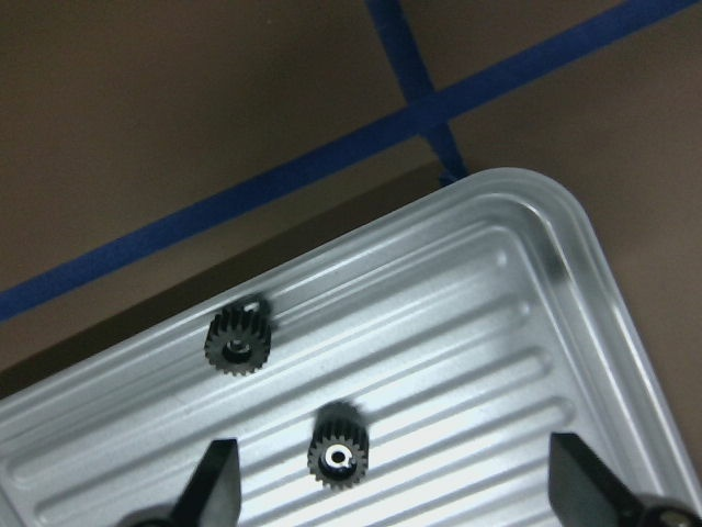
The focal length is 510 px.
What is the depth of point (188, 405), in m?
0.194
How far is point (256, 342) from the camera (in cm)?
17.6
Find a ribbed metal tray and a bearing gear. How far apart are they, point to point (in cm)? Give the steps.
Ribbed metal tray: pixel (464, 317), depth ≈ 18.2 cm
Bearing gear: pixel (237, 345), depth ≈ 17.7 cm
Offset in the image plane ≈ 8.0 cm
Depth offset = 18.2 - 17.7 = 0.5 cm
Total distance = sqrt(offset in the image plane^2 + depth offset^2) = sqrt(8.0^2 + 0.5^2) = 8.0 cm
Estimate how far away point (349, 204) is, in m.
0.180
